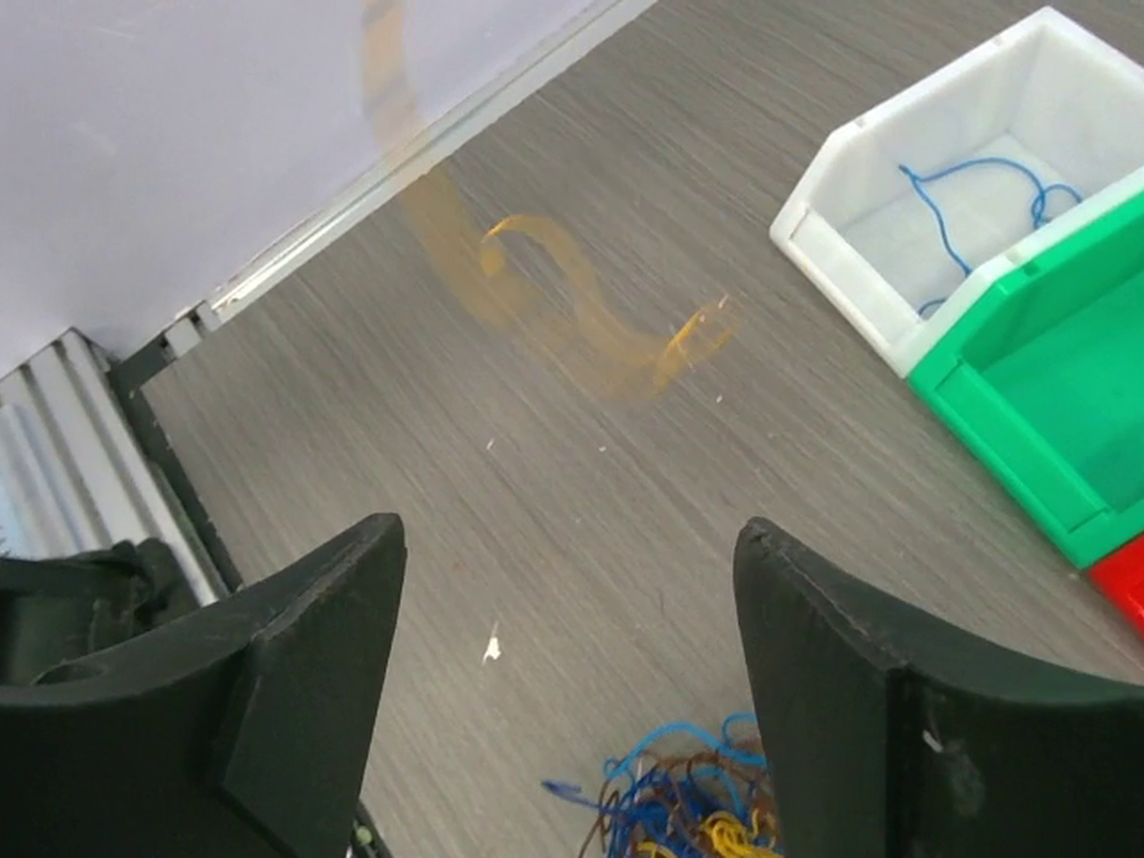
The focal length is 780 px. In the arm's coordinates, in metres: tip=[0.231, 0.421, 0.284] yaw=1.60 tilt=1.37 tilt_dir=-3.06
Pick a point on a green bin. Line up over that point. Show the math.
Green bin: pixel (1143, 358)
Going straight down, the gripper lands at: (685, 725)
Gap right in the image ≈ 0.252 m
Gap up in the image ≈ 0.173 m
Image right, in the arm's axes = (cos(yaw), sin(yaw)) = (cos(1.60), sin(1.60)) = (-0.029, 1.000)
Image up, in the arm's axes = (-sin(yaw), cos(yaw)) = (-1.000, -0.029)
Move = gap right × image right + gap up × image up = 0.252 × (-0.029, 1.000) + 0.173 × (-1.000, -0.029) = (-0.180, 0.247) m
New position = tip + move = (0.231, 0.421) + (-0.180, 0.247) = (0.051, 0.668) m
Distance to move = √((-0.180)² + 0.247²) = 0.306 m
Lined up before moving (within 0.02 m)? 0.306 ≥ 0.02, so no
